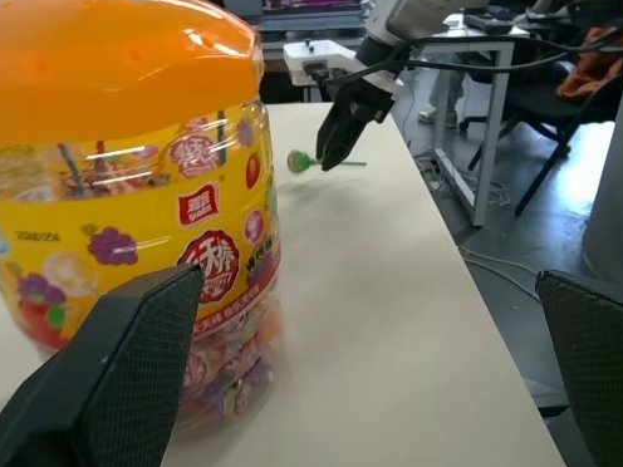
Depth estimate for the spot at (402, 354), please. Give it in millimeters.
325 mm
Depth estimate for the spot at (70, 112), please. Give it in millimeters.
161 mm
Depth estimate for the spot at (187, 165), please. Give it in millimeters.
185 mm
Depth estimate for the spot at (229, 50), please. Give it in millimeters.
188 mm
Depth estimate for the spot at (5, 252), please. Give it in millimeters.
185 mm
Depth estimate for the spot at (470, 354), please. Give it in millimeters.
323 mm
